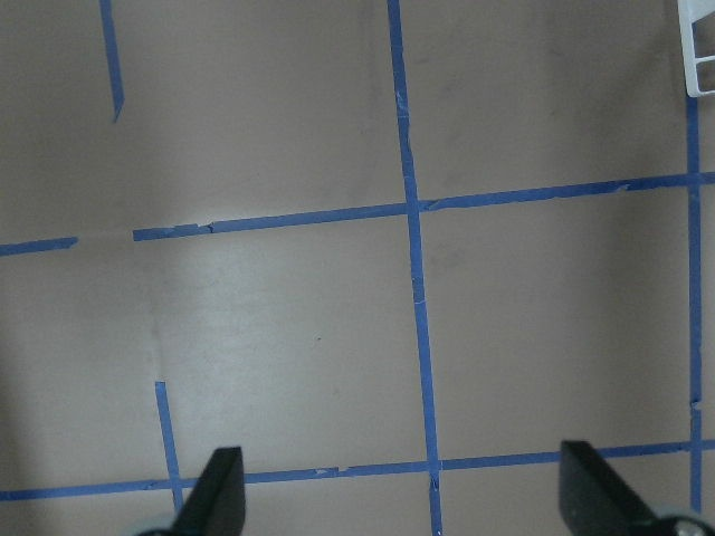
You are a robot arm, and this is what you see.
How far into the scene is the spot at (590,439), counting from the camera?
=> ~47.3cm.
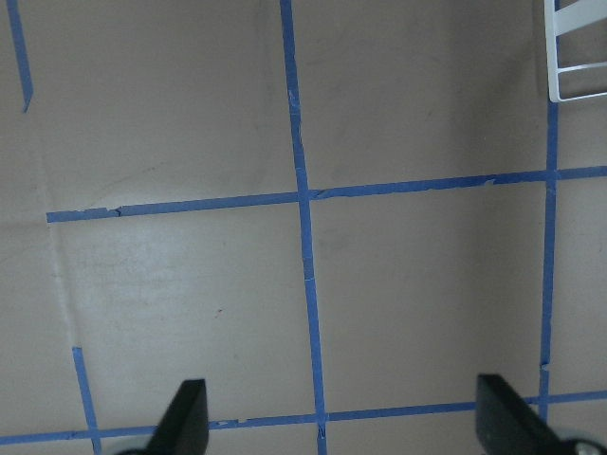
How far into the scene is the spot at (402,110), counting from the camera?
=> ~41.2cm.
